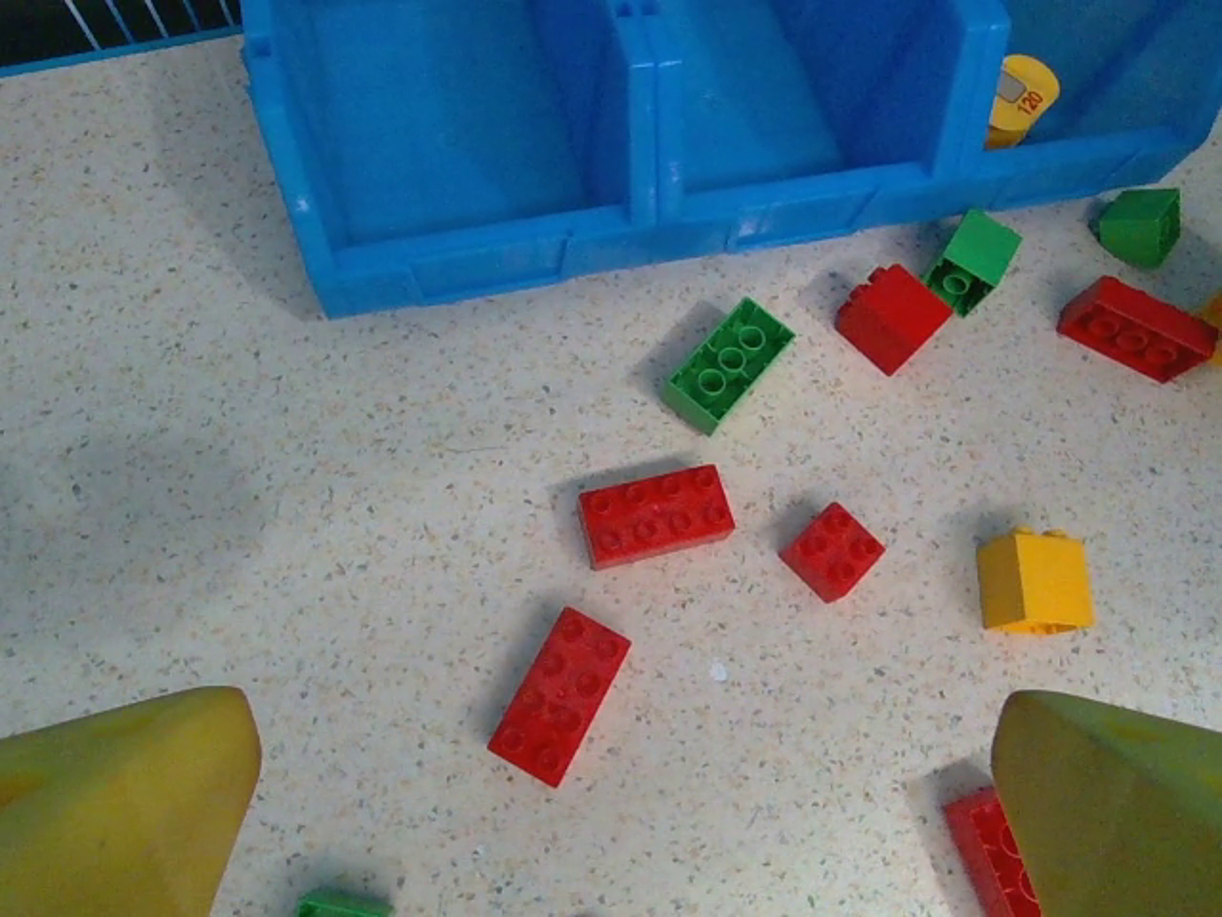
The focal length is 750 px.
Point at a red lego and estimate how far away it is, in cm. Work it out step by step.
Location: (560, 694)
Edges: (521, 769), (598, 624)
Size in the image = √((598 − 521)² + (769 − 624)²) = 164 px
True size ≈ 6.3 cm
Distance = focal length × true size / size in the image = 750 × 6.3 / 164 = 28.8 cm
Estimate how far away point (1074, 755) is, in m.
0.077
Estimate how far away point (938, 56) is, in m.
0.344
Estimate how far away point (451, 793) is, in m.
0.295
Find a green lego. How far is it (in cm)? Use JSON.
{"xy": [728, 362], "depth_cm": 35.9}
